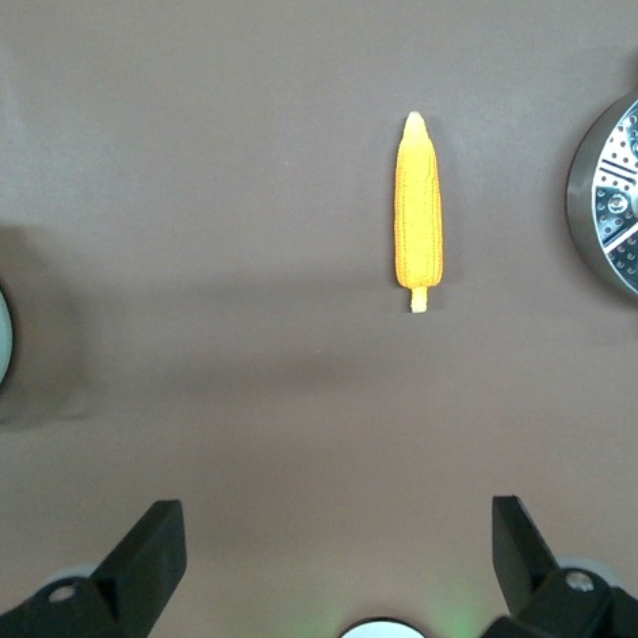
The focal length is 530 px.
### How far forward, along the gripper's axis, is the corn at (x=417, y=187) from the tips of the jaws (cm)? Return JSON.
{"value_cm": 38.8}

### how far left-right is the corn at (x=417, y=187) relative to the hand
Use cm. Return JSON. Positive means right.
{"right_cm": 5.9}

